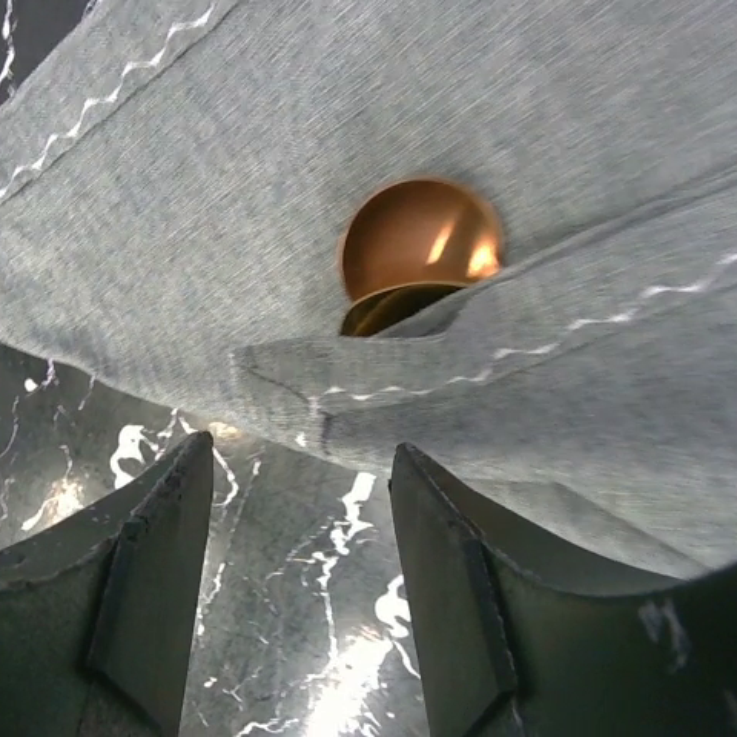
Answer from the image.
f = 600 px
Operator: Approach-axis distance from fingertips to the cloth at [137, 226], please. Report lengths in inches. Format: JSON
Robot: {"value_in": 4}
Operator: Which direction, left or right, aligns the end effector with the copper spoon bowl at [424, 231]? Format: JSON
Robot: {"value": "right"}
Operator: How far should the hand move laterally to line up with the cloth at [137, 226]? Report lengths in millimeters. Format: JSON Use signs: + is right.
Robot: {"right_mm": -62}
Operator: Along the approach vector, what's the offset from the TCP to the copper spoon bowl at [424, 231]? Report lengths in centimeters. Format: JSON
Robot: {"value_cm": 7}
